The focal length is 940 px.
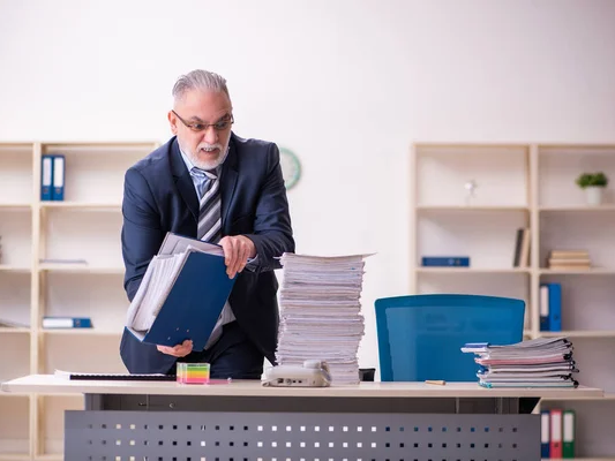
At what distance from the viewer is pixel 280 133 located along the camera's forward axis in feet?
19.6

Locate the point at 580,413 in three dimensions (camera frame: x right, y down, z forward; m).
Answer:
(1.73, 1.16, 6.01)

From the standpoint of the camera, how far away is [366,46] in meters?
6.07

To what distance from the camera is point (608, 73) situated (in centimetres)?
614

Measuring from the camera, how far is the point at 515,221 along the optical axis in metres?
6.06

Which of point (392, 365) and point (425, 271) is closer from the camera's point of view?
point (392, 365)

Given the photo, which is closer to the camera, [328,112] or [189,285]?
[189,285]

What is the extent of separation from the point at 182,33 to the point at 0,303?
6.85 feet

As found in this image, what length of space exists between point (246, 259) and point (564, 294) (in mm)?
4106

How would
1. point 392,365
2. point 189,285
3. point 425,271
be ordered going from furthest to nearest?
point 425,271 > point 392,365 > point 189,285

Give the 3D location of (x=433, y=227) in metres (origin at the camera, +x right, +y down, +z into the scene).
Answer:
(0.80, -0.02, 6.04)

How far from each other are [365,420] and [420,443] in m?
0.14

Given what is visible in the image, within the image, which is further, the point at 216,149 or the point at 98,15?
the point at 98,15

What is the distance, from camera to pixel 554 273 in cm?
595

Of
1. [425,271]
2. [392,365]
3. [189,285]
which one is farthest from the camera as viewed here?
[425,271]

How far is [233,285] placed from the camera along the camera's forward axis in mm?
2533

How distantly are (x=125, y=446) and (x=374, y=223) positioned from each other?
389cm

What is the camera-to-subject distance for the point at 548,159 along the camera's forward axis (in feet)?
20.0

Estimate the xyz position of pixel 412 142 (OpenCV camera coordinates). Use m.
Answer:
(0.66, -0.55, 5.92)

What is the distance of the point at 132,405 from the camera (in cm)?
237

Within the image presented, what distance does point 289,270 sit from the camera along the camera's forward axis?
2361mm

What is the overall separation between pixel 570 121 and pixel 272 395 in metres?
4.38

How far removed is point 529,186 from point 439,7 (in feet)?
4.22
